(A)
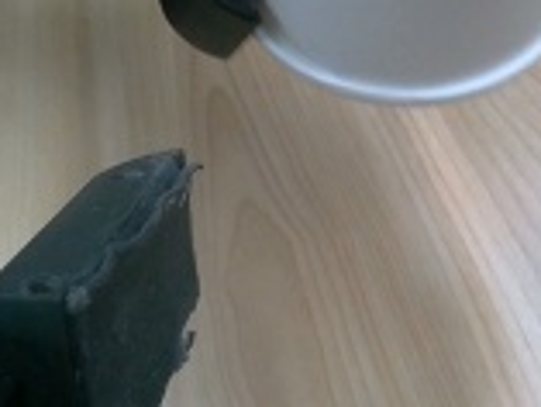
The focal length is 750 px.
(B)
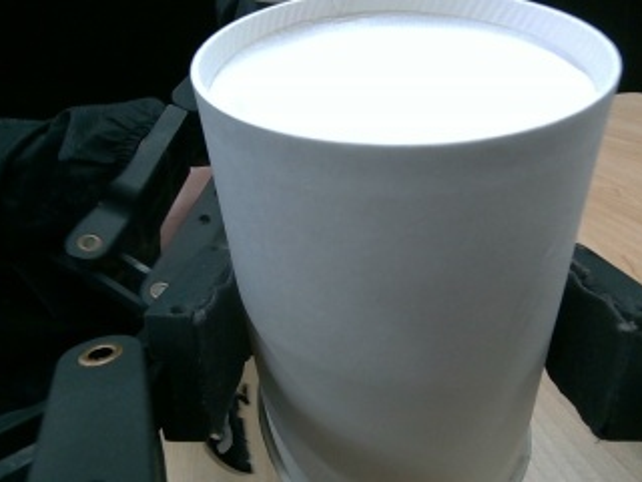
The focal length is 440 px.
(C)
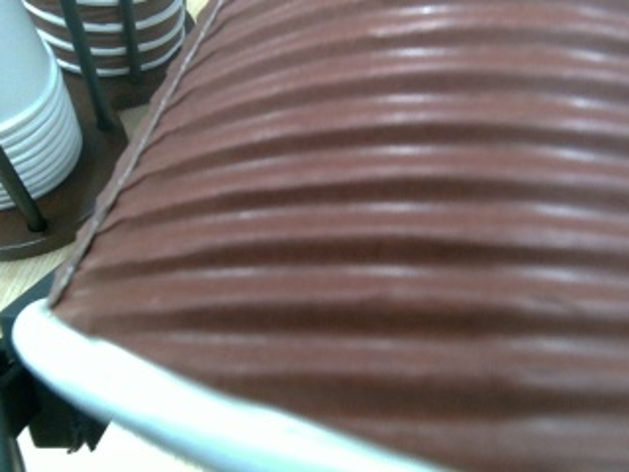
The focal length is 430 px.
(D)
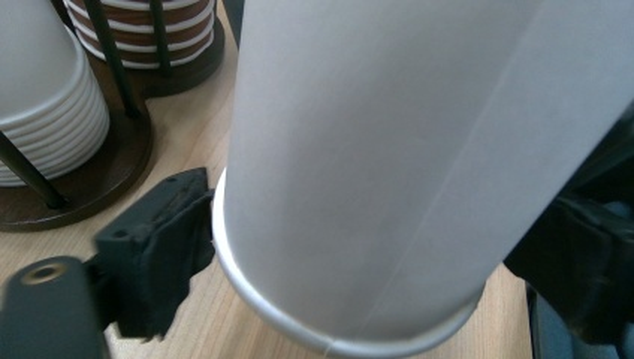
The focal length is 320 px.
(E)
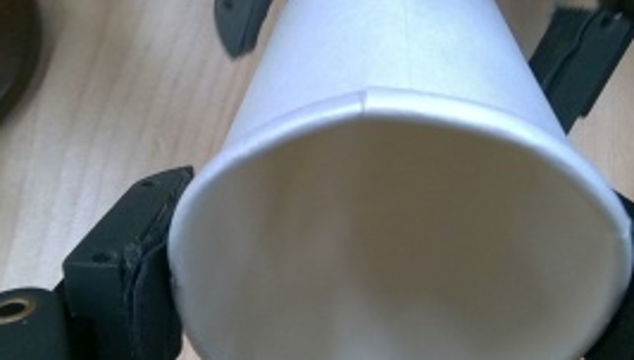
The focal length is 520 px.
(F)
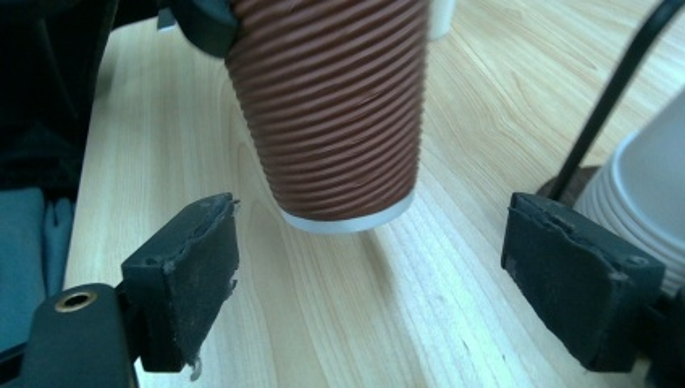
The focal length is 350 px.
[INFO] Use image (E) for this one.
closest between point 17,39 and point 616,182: point 17,39
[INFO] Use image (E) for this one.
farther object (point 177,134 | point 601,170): point 601,170
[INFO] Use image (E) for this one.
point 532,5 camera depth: 244 mm
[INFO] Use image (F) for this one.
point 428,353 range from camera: 169 mm
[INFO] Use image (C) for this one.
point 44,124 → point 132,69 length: 74 mm
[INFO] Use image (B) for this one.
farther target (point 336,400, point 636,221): point 636,221
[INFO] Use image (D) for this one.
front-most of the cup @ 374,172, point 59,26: the cup @ 374,172
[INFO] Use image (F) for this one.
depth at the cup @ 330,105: 102 mm
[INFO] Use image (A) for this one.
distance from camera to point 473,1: 114 mm
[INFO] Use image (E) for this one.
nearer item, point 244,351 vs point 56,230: point 244,351
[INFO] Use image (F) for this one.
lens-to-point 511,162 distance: 231 mm
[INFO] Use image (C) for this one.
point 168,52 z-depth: 242 mm
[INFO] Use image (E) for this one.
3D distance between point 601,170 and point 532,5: 82 mm
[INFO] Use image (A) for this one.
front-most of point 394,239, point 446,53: point 446,53
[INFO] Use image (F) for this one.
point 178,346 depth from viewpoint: 65 mm
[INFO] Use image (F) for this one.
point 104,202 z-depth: 250 mm
